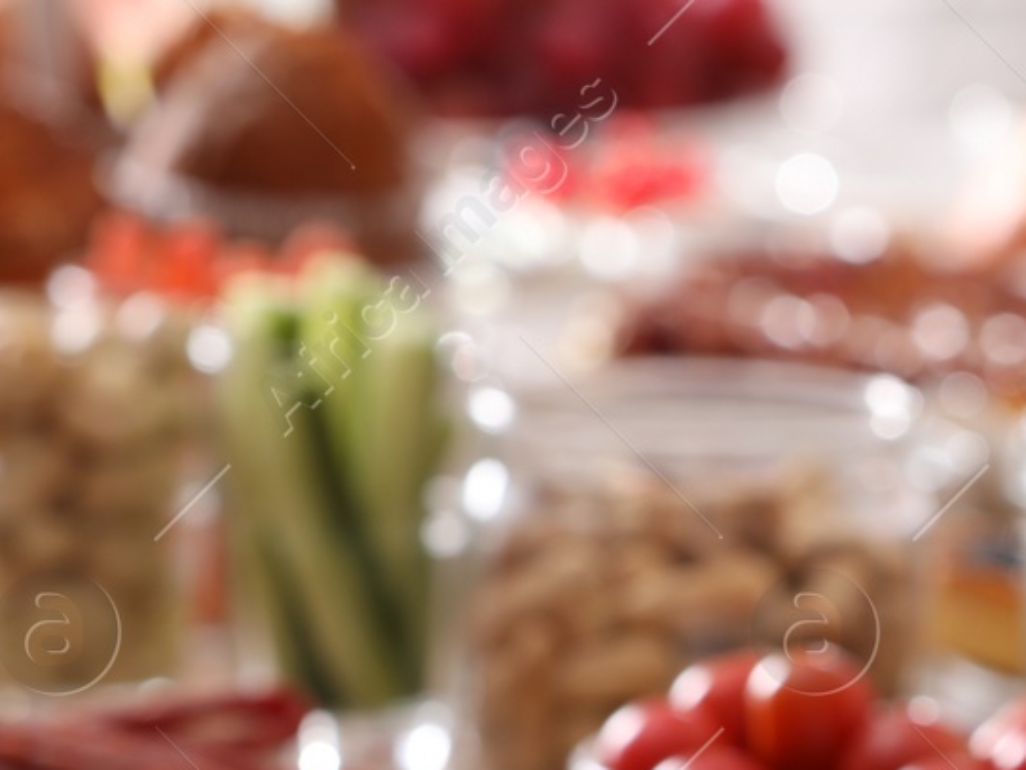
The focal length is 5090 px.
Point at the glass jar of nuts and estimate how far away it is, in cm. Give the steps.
Position in the image: (689, 541)
Edges: (465, 626), (968, 439)
Size in the image = √((968 − 465)² + (626 − 439)²) = 537 px
True size ≈ 11.9 cm
Distance from the camera = focal length × true size ÷ size in the image = 5090 × 11.9 ÷ 537 = 112.8 cm
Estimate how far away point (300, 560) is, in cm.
122.9
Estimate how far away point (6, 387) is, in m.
1.210
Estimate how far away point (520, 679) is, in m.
1.114
